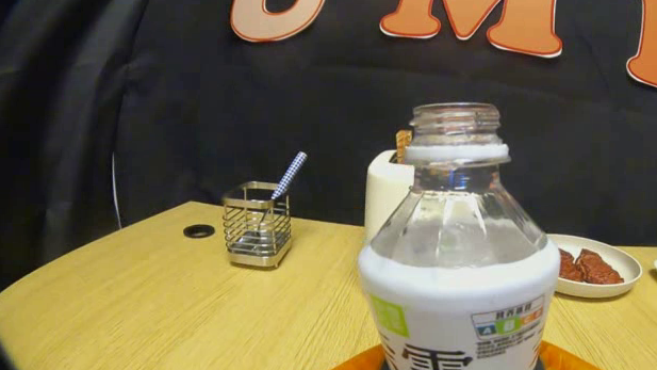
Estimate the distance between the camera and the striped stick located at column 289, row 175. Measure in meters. around 0.487 metres
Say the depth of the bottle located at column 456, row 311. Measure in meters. around 0.074 metres
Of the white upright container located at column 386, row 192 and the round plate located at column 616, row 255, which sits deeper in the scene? the round plate
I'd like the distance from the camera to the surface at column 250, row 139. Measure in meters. around 0.729 metres
